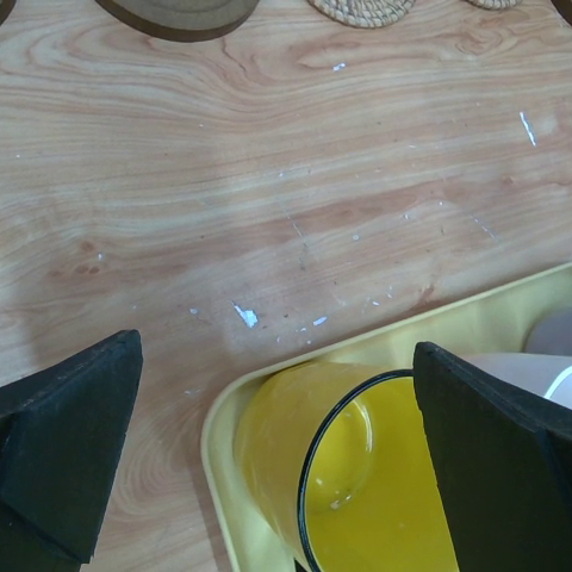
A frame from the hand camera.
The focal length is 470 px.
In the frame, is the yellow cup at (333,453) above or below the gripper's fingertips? below
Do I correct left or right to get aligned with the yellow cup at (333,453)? right
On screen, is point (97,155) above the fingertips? yes
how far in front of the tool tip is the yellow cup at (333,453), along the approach approx. 0.8 cm
